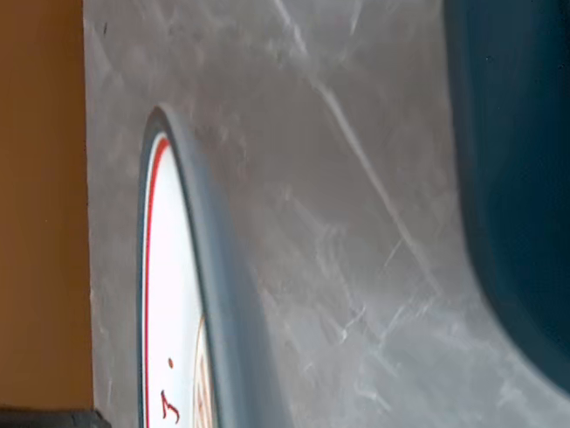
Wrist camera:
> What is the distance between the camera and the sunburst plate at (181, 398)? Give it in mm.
Approx. 181 millimeters
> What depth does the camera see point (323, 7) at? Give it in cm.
Approx. 32.5 centimeters
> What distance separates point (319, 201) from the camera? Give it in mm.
Approx. 328 millimeters
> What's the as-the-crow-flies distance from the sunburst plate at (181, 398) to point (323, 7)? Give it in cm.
Approx. 21.9 centimeters
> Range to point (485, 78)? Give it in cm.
Approx. 16.1 centimeters
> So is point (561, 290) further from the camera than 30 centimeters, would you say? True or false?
False
